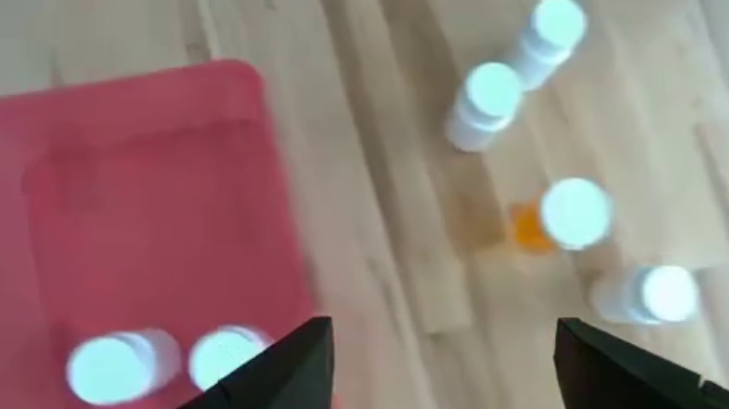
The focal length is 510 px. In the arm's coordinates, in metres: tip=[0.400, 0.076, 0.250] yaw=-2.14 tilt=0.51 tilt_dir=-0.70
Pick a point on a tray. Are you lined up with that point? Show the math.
Tray: at (125, 185)
Spot straight below the gripper: (393, 327)
Error right in the image ≈ -0.188 m
Error up in the image ≈ 0.097 m
Image right, in the arm's axes = (cos(yaw), sin(yaw)) = (cos(-2.14), sin(-2.14)) = (-0.539, -0.842)
Image up, in the arm's axes = (-sin(yaw), cos(yaw)) = (0.842, -0.539)
Move = error right × image right + error up × image up = -0.188 × (-0.539, -0.842) + 0.097 × (0.842, -0.539) = (0.183, 0.106) m
Target = tip + move = (0.400, 0.076) + (0.183, 0.106) = (0.583, 0.182) m
Distance to move = √(0.183² + 0.106²) = 0.211 m
Lined up (within 0.02 m)? 0.211 ≥ 0.02, so no
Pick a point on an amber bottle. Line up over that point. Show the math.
Amber bottle: at (571, 215)
Spot straight below the gripper: (393, 327)
Error right in the image ≈ 0.110 m
Error up in the image ≈ 0.070 m
Image right, in the arm's axes = (cos(yaw), sin(yaw)) = (cos(-2.14), sin(-2.14)) = (-0.539, -0.842)
Image up, in the arm's axes = (-sin(yaw), cos(yaw)) = (0.842, -0.539)
Move = error right × image right + error up × image up = 0.110 × (-0.539, -0.842) + 0.070 × (0.842, -0.539) = (0.000, -0.130) m
Target = tip + move = (0.400, 0.076) + (0.000, -0.130) = (0.400, -0.054) m
Distance to move = √(0.000² + (-0.130)²) = 0.130 m
Already lined up (within 0.02 m)? 0.130 ≥ 0.02, so no
